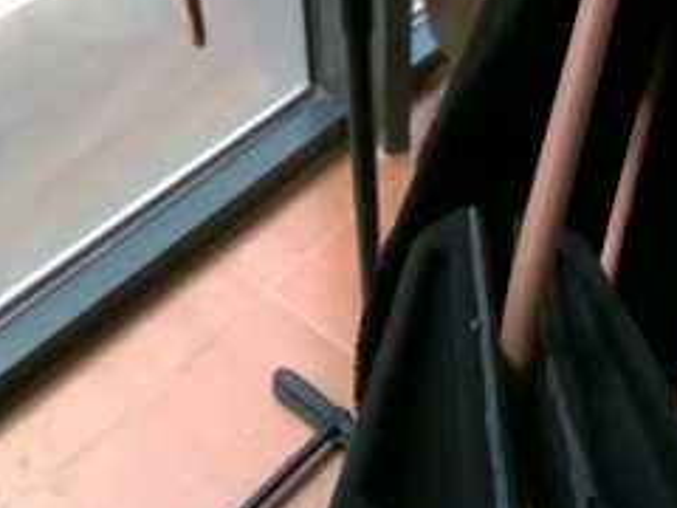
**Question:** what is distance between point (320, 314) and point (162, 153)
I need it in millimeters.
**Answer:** 363 mm

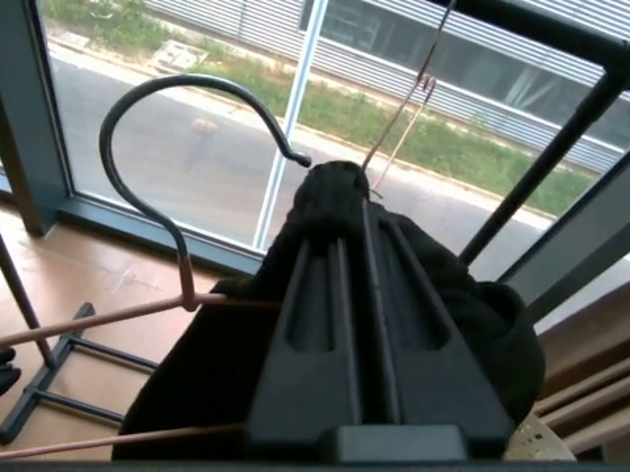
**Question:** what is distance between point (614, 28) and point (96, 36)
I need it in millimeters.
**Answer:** 1185 mm

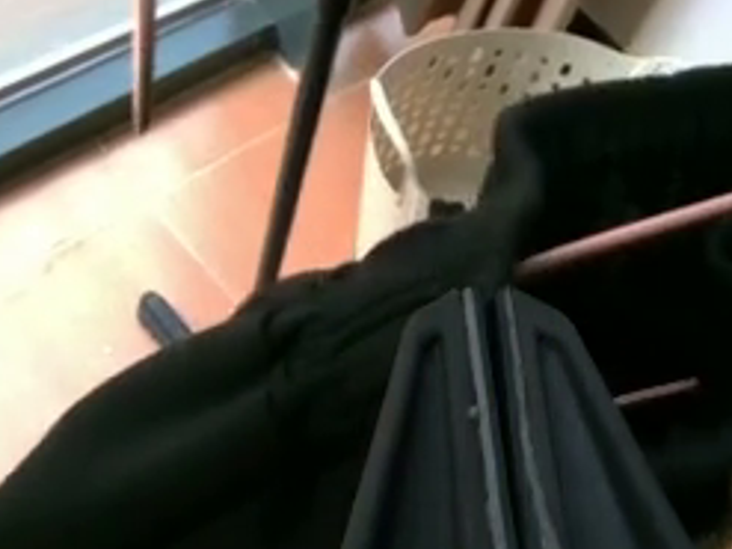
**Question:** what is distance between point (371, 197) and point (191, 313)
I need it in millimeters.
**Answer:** 284 mm

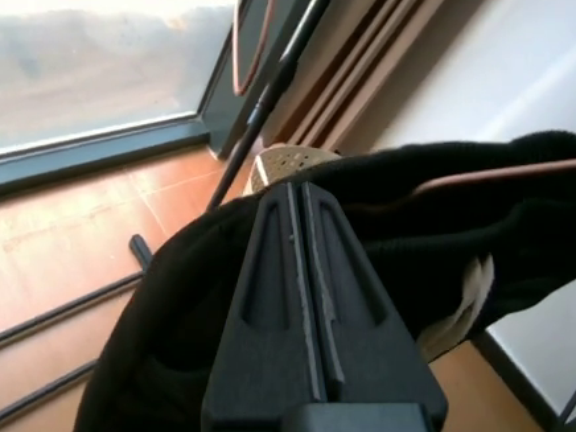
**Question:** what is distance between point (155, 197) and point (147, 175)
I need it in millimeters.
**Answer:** 89 mm

